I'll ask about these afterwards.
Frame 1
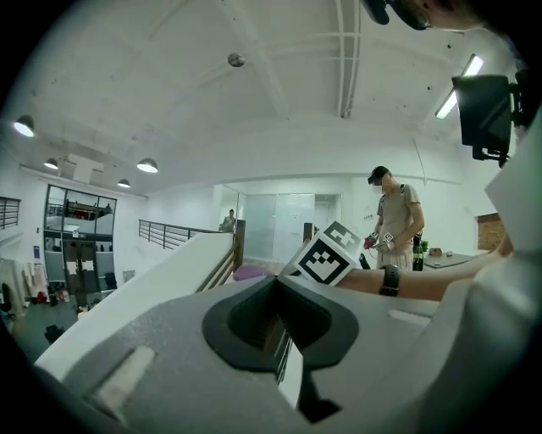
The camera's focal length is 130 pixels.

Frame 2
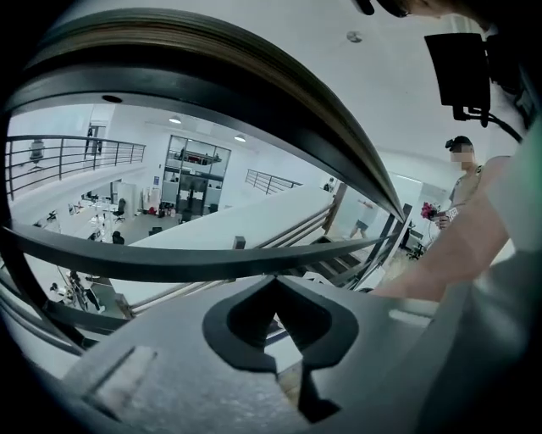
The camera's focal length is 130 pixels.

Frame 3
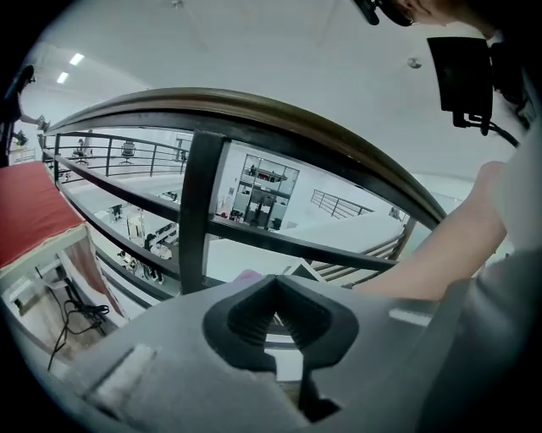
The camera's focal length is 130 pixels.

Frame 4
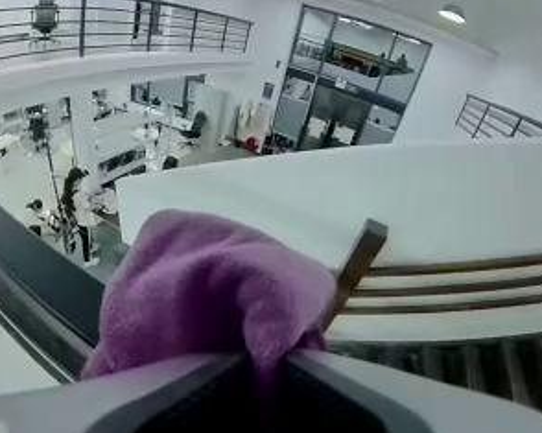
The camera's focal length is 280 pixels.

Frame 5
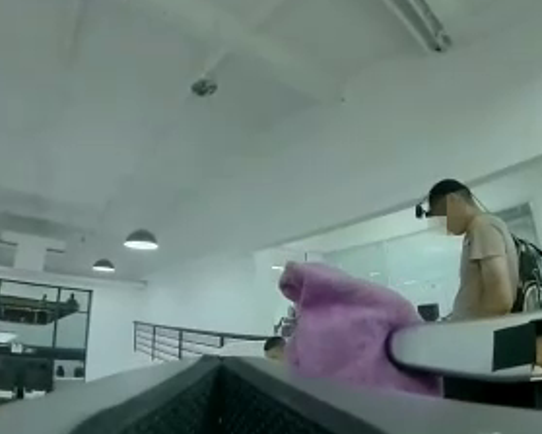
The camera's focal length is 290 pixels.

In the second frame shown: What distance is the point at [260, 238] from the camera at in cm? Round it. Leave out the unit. 207
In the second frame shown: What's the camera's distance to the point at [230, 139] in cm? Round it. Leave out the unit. 598
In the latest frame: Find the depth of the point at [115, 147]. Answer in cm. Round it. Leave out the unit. 371
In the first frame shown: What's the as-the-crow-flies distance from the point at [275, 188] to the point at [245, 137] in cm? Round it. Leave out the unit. 194
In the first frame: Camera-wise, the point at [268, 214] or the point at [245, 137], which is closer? point at [245, 137]
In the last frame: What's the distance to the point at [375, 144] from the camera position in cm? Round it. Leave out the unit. 276
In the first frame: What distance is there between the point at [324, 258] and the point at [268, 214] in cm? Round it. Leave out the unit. 420
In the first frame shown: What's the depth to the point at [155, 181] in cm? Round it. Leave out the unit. 377
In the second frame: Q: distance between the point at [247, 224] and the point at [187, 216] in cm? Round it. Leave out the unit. 505
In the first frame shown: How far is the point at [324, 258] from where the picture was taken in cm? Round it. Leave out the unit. 15
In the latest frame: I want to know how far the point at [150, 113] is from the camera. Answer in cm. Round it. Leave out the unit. 324
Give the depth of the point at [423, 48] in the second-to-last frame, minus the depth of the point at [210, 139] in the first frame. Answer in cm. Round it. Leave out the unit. 267
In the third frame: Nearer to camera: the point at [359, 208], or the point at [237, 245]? point at [237, 245]
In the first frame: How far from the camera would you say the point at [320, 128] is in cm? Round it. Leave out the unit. 209
